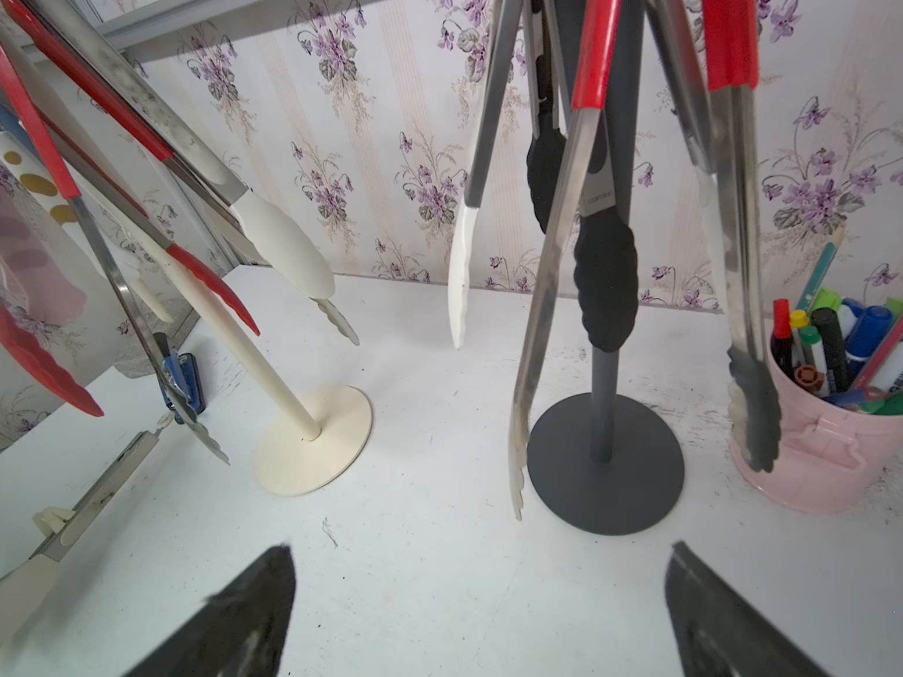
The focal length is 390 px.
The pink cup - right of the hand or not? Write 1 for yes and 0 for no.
1
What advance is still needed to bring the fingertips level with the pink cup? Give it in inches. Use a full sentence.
The along-axis distance from the fingertips to the pink cup works out to 5.4 in.
